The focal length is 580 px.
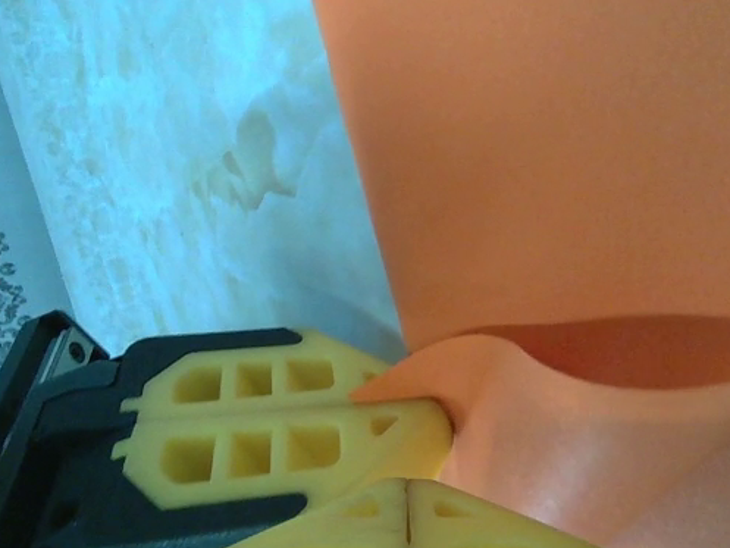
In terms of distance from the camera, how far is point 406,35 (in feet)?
0.36

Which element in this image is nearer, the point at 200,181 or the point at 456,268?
the point at 456,268

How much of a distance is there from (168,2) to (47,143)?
320 mm

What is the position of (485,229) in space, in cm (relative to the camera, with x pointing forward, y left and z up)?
(10.5, -2.2, 0.8)

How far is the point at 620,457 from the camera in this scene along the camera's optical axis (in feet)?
0.29

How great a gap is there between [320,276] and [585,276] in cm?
8.6

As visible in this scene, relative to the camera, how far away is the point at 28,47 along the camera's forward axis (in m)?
0.42

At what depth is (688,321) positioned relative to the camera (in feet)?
0.26

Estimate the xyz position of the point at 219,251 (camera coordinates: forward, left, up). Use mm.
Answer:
(221, 54, 8)

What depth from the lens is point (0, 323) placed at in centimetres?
63.1

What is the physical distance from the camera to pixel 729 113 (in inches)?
2.64

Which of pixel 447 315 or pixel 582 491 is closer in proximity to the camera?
pixel 582 491

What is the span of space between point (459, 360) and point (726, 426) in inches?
1.96

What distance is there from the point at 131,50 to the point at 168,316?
0.13 m

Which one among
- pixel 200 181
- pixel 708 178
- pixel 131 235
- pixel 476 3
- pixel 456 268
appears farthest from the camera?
pixel 131 235

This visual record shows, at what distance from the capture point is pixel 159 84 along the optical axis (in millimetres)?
225

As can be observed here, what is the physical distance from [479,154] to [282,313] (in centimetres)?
10.5

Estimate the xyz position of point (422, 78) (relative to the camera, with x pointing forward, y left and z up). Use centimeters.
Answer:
(10.8, -1.1, 3.6)

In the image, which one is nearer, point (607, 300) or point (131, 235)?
point (607, 300)

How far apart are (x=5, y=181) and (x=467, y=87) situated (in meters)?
0.67

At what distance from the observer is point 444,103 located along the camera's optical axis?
106 mm

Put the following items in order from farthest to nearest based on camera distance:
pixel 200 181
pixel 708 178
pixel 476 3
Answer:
pixel 200 181 > pixel 476 3 > pixel 708 178

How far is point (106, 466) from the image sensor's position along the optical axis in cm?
11.3
